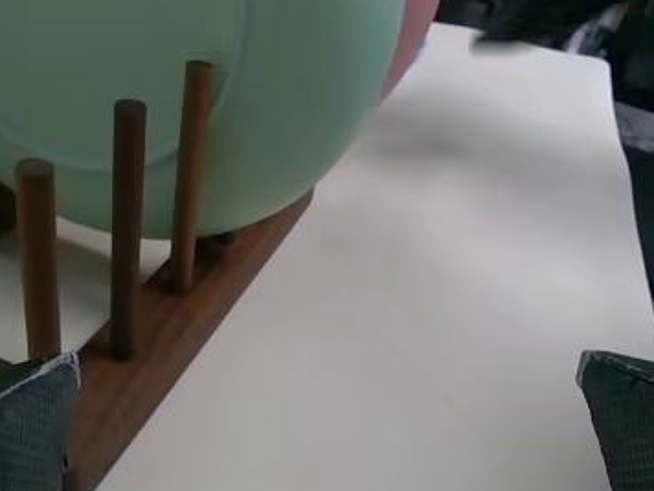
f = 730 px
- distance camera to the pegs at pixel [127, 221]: 7.1 in
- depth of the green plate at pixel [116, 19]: 8.1 in
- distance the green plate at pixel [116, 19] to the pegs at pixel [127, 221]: 2.5 in
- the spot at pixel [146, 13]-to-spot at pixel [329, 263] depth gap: 4.1 in
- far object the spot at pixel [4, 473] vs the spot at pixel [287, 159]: the spot at pixel [287, 159]
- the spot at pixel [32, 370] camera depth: 3.2 in
